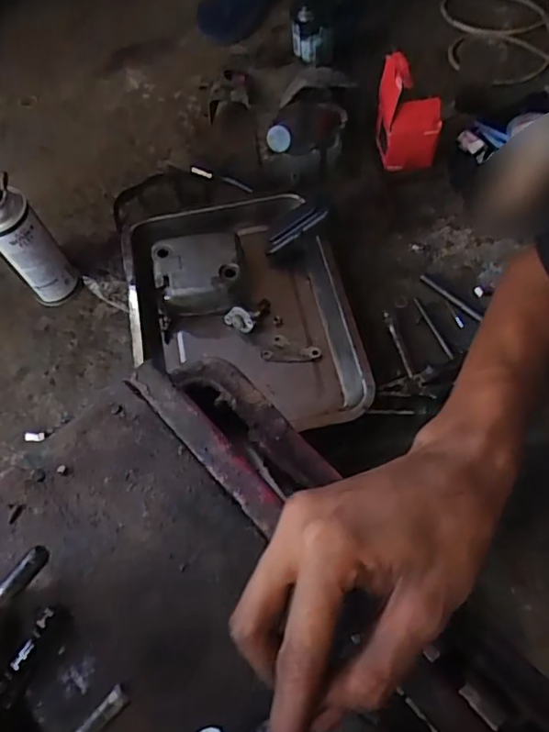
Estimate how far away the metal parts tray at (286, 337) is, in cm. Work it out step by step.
Endpoints: (129, 321), (355, 323)
True size: about 28.1 cm
Size in pixels = sqrt((355 - 129)^2 + (323 - 321)^2) = 226 px
Focal length: about 570 px
Depth = focal length * true size / size in pixels = 570 * 28.1 / 226 = 70.9 cm
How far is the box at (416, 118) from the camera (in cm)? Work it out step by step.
Endpoints: (400, 51), (393, 171)
True size: about 16.9 cm
Size in pixels = sqrt((400 - 393)^2 + (171 - 51)^2) = 120 px
Depth = focal length * true size / size in pixels = 570 * 16.9 / 120 = 80.3 cm
